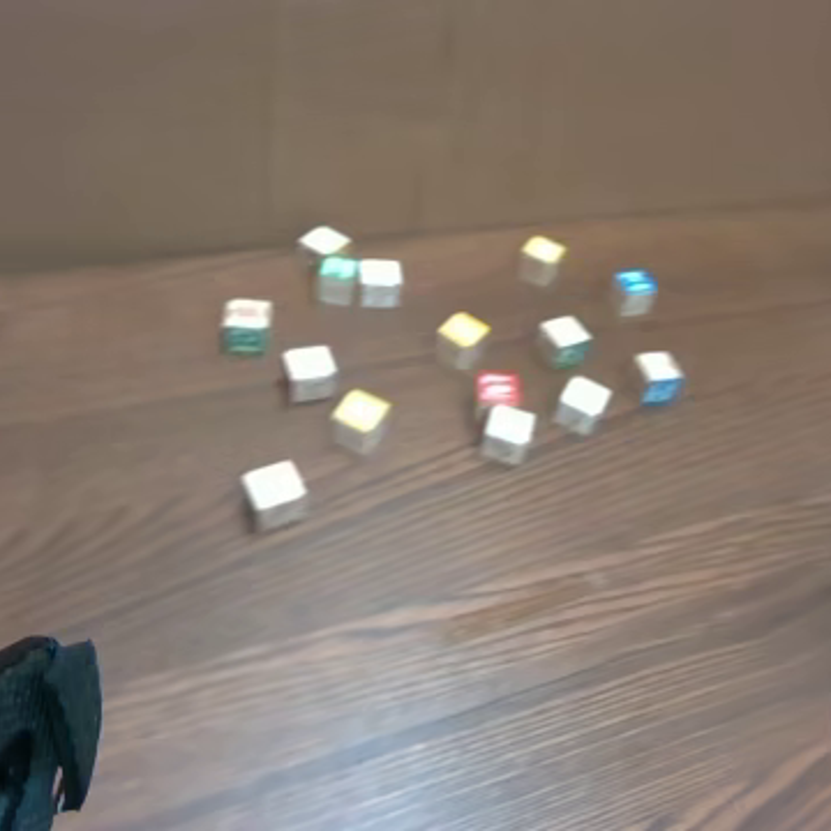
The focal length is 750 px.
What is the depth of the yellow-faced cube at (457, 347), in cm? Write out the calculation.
Actual size ≈ 4.6 cm
Edges: (451, 366), (470, 314)
Size in pixels = √((470 - 451)² + (366 - 314)²) = 55 px
Depth = focal length · actual size / size in pixels = 750 · 4.6 / 55 = 62.7 cm
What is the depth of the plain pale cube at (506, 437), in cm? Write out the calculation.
Actual size ≈ 4.1 cm
Edges: (498, 461), (516, 409)
Size in pixels = √((516 - 498)² + (461 - 409)²) = 55 px
Depth = focal length · actual size / size in pixels = 750 · 4.1 / 55 = 55.9 cm
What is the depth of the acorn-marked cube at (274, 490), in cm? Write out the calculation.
Actual size ≈ 3.8 cm
Edges: (268, 468), (285, 523)
Size in pixels = √((285 - 268)² + (523 - 468)²) = 58 px
Depth = focal length · actual size / size in pixels = 750 · 3.8 / 58 = 49.1 cm
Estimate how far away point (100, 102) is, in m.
0.548
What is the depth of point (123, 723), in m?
0.406
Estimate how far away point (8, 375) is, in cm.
54.4
